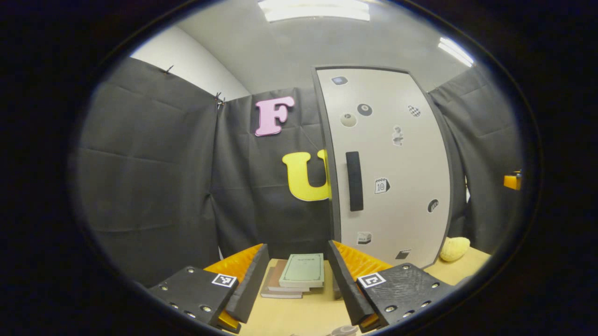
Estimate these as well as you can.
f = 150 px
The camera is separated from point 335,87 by 16 in.
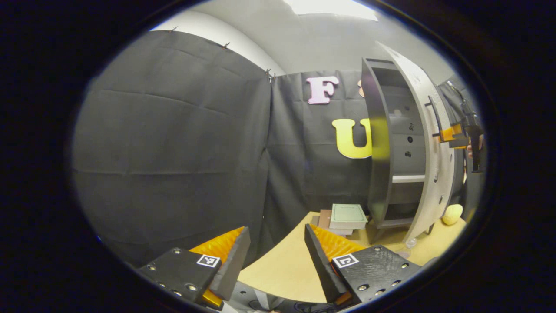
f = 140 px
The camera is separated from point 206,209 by 25 in.
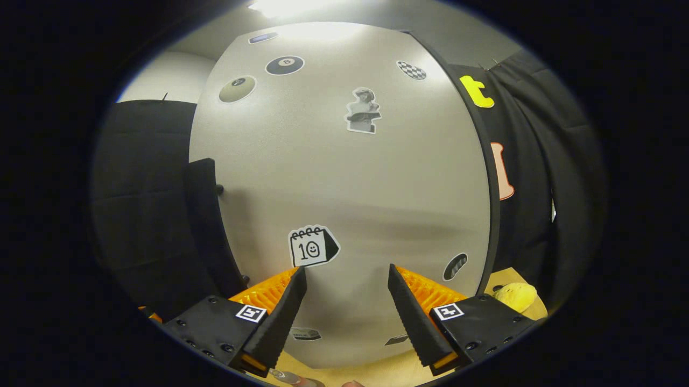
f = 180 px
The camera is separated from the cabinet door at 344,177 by 6 in.
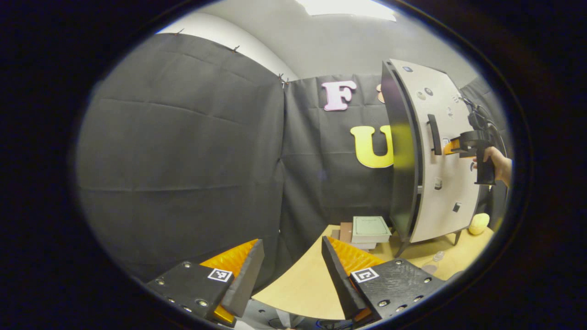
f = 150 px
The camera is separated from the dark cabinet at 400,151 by 22 in.
